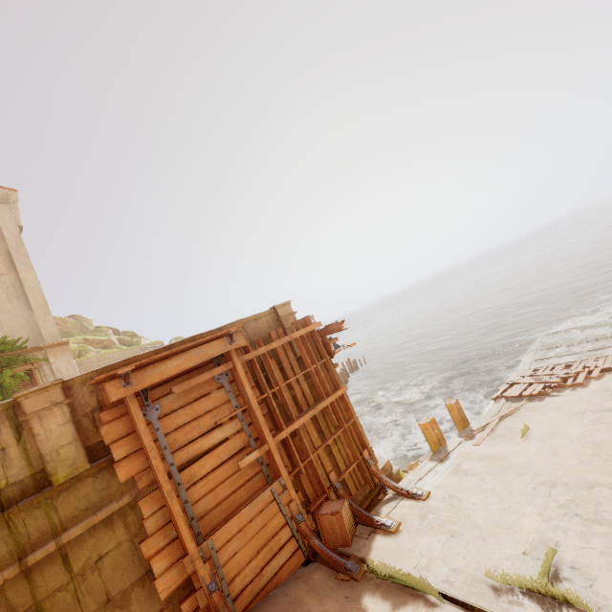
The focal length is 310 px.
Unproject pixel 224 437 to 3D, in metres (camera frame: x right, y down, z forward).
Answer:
(-1.64, 2.64, 6.14)

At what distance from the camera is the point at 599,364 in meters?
12.9

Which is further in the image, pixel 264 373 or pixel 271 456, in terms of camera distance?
pixel 264 373

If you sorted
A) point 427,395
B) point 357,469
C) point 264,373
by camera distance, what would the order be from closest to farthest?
point 264,373 < point 357,469 < point 427,395

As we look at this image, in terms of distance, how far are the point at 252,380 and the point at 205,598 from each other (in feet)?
12.0

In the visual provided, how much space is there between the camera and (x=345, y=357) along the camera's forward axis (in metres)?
58.8

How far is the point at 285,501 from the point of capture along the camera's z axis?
618 centimetres

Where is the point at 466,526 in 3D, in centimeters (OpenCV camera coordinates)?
(295, 407, 564)

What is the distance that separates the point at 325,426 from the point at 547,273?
188 feet

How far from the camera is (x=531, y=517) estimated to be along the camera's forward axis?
17.6 feet

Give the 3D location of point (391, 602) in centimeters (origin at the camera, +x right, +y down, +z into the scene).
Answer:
(127, 442, 455)

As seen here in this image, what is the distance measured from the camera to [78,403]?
513 centimetres

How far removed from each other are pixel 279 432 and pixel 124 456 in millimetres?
2919

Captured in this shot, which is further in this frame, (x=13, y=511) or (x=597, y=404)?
(x=597, y=404)

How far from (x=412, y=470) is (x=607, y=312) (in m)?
22.3

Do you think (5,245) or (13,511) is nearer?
(13,511)

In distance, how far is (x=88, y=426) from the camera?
511cm

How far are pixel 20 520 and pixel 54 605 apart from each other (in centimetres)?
123

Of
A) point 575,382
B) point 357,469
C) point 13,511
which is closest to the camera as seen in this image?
point 13,511

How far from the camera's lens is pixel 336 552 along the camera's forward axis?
19.7ft

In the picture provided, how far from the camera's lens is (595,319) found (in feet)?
66.6

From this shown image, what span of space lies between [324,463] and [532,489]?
169 inches

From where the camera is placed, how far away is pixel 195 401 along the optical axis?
19.8 ft
